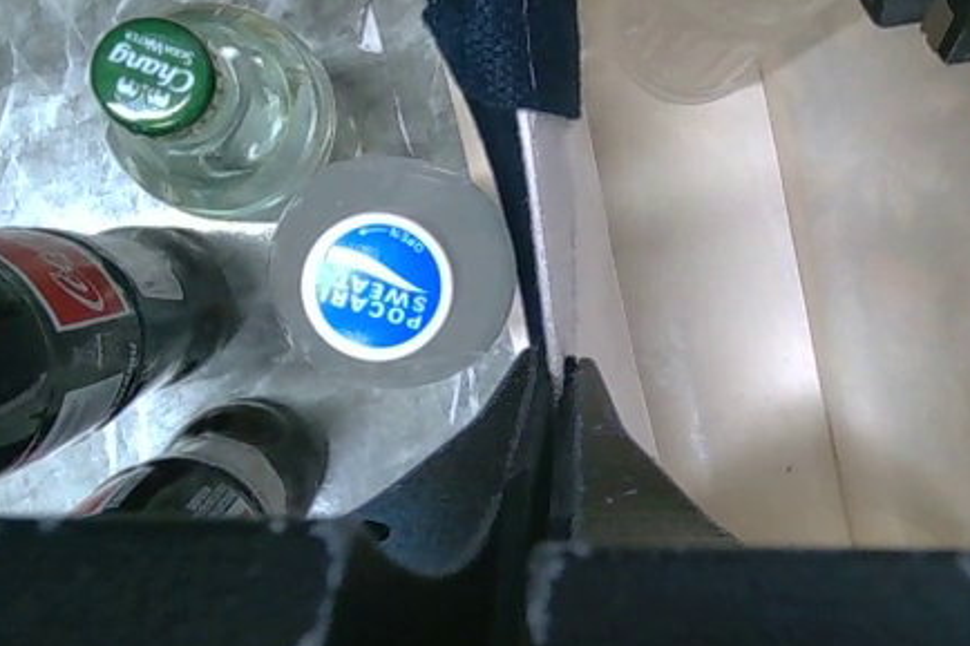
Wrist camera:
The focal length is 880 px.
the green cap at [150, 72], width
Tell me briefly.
Something like 2.6 centimeters.
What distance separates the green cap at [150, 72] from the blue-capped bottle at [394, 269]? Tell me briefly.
Around 8.1 centimeters.
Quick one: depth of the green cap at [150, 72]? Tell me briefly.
About 19.8 centimeters from the camera.
